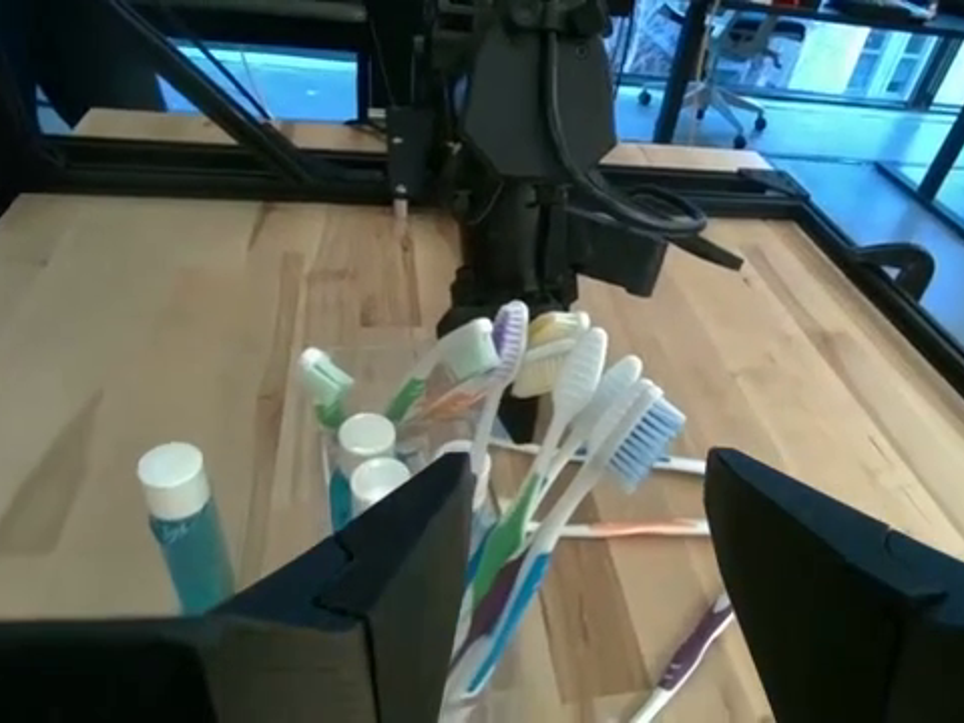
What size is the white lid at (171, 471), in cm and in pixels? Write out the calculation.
Real span: about 2.8 cm
Endpoints: (165, 443), (181, 516)
Apparent span = sqrt((181 - 165)^2 + (516 - 443)^2) = 75 px
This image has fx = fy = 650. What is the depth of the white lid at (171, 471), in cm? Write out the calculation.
Distance = focal length * real span / apparent span = 650 * 2.8 / 75 = 24.3 cm
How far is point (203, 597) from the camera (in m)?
0.276
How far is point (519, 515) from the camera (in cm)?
21.5
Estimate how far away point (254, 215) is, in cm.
54.8
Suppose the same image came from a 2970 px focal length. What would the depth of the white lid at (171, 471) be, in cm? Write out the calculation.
Distance = focal length * real span / apparent span = 2970 * 2.8 / 75 = 110.9 cm
